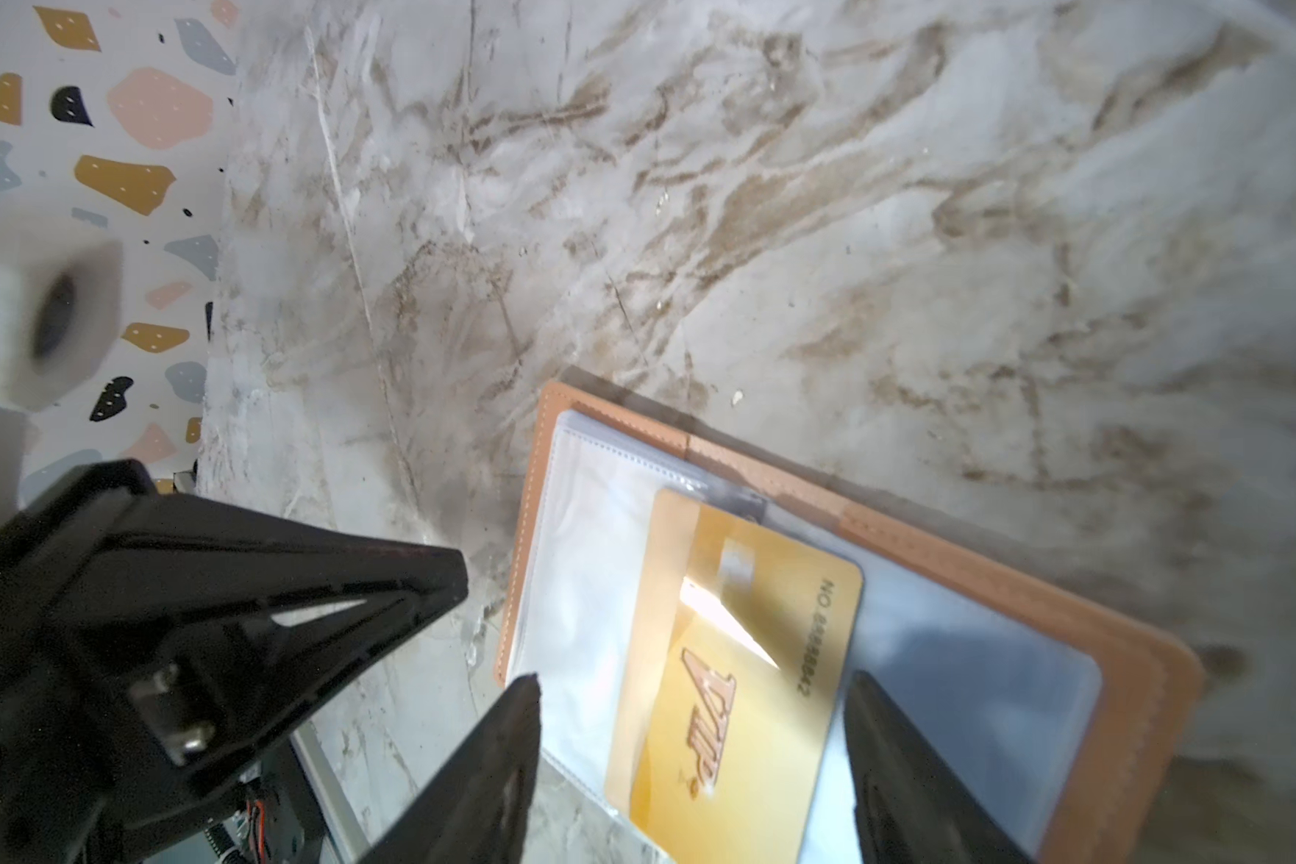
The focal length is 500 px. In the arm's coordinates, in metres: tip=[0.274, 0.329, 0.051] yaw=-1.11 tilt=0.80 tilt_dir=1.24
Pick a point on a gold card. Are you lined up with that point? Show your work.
Gold card: pixel (743, 614)
Spot straight below the gripper: (760, 659)
Error right in the picture ≈ -0.004 m
Error up in the picture ≈ 0.008 m
Picture right, in the arm's axes = (cos(yaw), sin(yaw)) = (cos(-1.11), sin(-1.11)) = (0.445, -0.896)
Picture up, in the arm's axes = (-sin(yaw), cos(yaw)) = (0.896, 0.445)
Move = error right × picture right + error up × picture up = -0.004 × (0.445, -0.896) + 0.008 × (0.896, 0.445) = (0.005, 0.007) m
Target = tip + move = (0.274, 0.329) + (0.005, 0.007) = (0.279, 0.336) m
Distance to move = √(0.005² + 0.007²) = 0.009 m
Lined up (within 0.02 m)? 0.009 < 0.02, so yes
